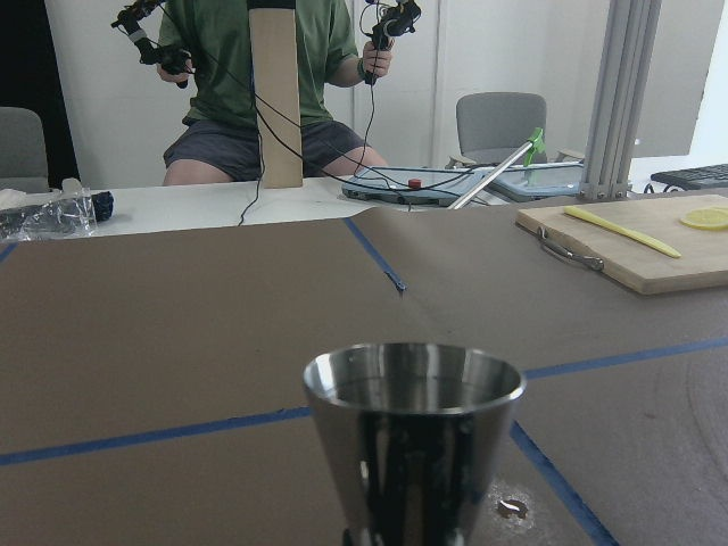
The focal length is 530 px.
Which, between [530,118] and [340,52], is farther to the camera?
[530,118]

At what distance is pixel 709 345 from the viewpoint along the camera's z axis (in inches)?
16.18

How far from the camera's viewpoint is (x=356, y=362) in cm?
19.9

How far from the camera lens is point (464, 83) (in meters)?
2.671

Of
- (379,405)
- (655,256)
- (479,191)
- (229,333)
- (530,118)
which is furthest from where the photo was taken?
(530,118)

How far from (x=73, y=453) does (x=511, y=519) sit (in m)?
0.244

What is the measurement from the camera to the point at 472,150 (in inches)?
93.57

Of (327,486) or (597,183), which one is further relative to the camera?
(597,183)

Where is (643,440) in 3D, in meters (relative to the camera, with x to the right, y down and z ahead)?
(0.165, 0.098, 0.312)

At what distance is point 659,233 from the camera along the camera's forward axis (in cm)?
60.5

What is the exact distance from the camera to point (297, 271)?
0.546 metres

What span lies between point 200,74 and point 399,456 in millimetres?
1611

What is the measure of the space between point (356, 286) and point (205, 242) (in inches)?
8.57

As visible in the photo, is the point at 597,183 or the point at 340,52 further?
the point at 340,52

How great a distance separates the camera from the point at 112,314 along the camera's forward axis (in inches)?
18.09

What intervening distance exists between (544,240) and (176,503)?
1.589 ft

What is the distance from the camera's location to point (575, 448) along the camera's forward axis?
30.6cm

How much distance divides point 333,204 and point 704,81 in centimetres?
200.8

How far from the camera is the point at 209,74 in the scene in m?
1.520

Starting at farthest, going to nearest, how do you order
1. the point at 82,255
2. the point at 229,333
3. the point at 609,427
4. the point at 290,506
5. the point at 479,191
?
the point at 479,191 > the point at 82,255 > the point at 229,333 > the point at 609,427 > the point at 290,506

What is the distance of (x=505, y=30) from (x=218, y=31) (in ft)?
5.585

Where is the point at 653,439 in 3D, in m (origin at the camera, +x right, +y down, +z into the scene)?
(0.171, 0.097, 0.313)

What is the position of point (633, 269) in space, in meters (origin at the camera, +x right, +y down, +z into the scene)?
(0.259, -0.007, 0.510)
